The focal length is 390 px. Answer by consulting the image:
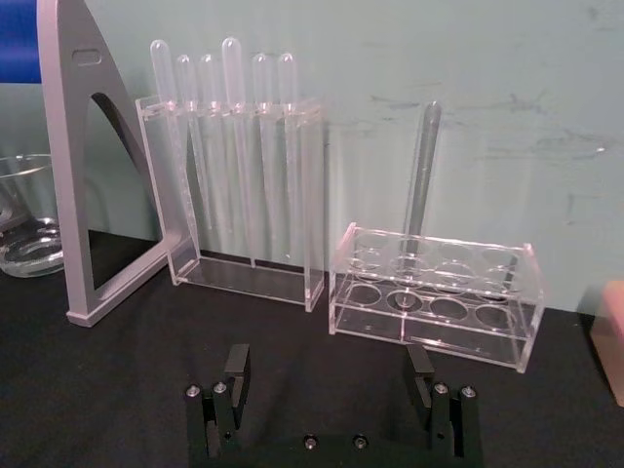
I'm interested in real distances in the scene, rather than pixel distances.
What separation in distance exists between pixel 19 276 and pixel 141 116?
0.248 m

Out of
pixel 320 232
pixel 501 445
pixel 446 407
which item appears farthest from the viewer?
pixel 320 232

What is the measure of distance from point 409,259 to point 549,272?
124 mm

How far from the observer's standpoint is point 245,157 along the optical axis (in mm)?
385

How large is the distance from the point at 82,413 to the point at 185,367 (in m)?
0.074

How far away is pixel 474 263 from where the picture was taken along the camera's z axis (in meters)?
0.349

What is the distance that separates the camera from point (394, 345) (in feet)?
1.046

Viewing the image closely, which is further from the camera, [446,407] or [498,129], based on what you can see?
[498,129]

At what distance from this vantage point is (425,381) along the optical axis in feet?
0.475

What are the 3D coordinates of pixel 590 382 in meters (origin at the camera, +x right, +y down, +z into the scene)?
(0.208, 0.110, 0.281)

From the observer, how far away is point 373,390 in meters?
0.280

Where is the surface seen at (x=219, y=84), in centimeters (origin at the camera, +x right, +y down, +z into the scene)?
(-7.4, -12.4, 31.5)

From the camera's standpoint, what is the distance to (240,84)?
0.307 metres

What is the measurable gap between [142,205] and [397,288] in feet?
1.069

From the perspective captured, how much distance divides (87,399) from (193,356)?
0.079 metres

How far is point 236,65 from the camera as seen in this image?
29.8 centimetres

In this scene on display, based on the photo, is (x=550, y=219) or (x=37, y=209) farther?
(x=37, y=209)

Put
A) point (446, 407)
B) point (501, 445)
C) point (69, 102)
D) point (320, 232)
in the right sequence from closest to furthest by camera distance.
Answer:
point (446, 407), point (501, 445), point (69, 102), point (320, 232)

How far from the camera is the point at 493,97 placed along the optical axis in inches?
11.68

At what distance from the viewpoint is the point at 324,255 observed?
0.419 meters

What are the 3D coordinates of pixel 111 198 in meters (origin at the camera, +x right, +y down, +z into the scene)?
(-0.256, -0.046, 0.493)

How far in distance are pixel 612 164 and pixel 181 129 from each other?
358 millimetres
